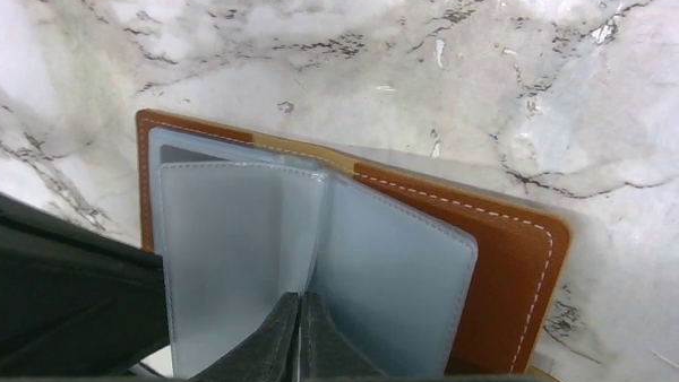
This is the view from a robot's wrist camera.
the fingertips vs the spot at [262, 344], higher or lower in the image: Higher.
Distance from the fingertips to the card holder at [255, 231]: 2.9 cm.
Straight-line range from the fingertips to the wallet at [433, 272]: 5.3 cm.
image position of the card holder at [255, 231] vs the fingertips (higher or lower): Higher.
